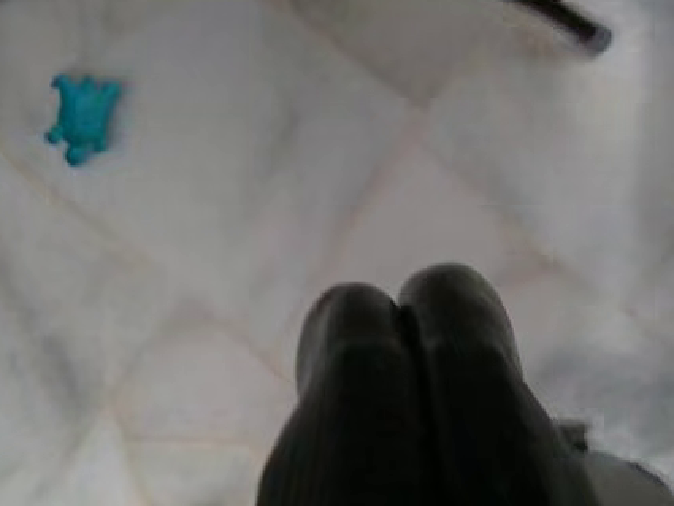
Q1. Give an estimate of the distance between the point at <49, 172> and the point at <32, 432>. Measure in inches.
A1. 10.8 inches

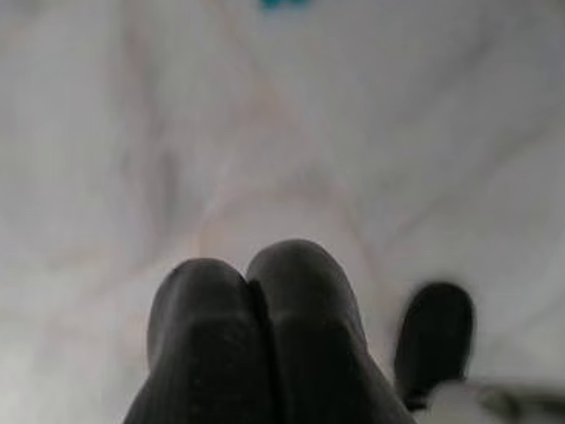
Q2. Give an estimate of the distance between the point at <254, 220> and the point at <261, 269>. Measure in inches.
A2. 22.3 inches

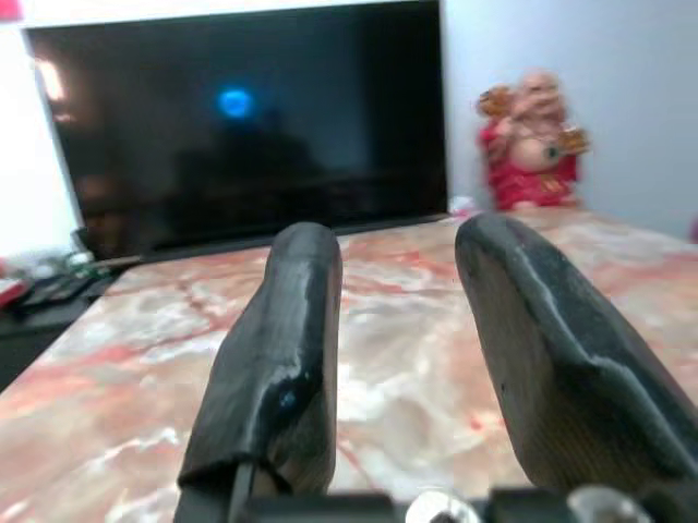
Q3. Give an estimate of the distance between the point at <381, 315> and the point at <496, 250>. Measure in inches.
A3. 16.9 inches

